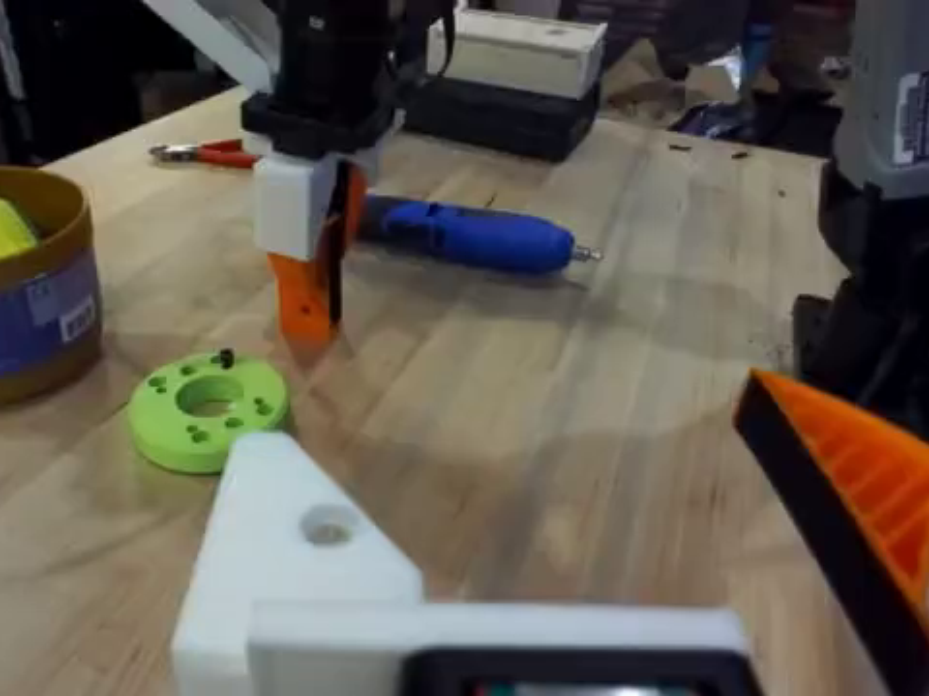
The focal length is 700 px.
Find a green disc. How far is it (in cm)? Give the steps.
Position in the image: (204, 403)
Endpoints: (145, 455), (263, 361)
Span in the image = √((263 - 145)² + (455 - 361)²) = 151 px
Physical span ≈ 8.7 cm
Depth = focal length × physical span / span in the image = 700 × 8.7 / 151 = 40.3 cm
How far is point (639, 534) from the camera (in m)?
0.37
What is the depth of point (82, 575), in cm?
32.6
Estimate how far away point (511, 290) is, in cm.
55.6
